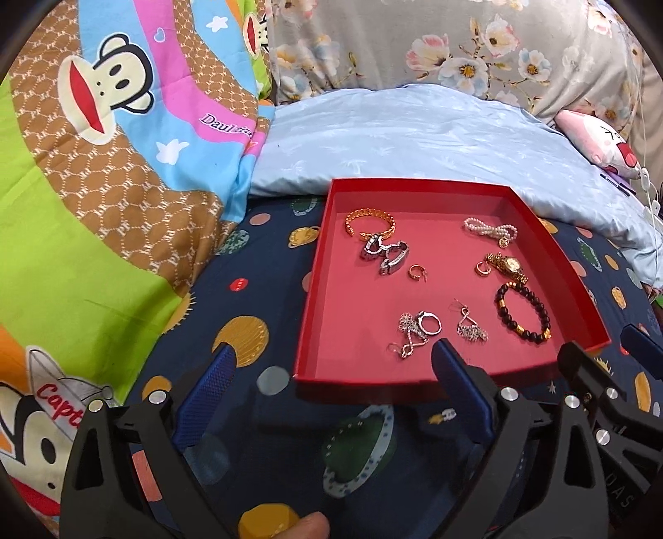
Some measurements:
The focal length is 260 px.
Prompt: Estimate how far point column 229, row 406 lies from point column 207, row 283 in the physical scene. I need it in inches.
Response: 5.7 inches.

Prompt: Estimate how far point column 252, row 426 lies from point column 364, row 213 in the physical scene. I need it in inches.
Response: 10.1 inches.

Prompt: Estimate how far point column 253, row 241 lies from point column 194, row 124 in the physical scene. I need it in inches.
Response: 10.8 inches.

